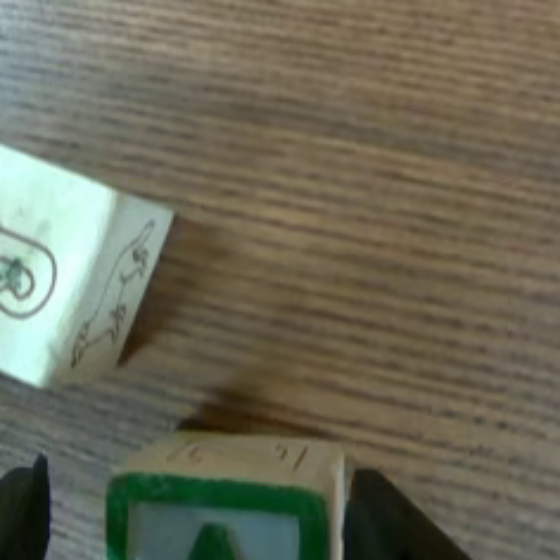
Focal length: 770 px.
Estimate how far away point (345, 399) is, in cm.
12.5
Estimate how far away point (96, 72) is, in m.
0.141
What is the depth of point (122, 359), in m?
0.135
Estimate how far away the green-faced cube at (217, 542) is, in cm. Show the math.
True span ≈ 2.7 cm
Endpoints: (107, 542), (338, 542)
Apparent span = 338 − 107 = 231 px
Depth = focal length × true span / apparent span = 770 × 2.7 / 231 = 9.0 cm
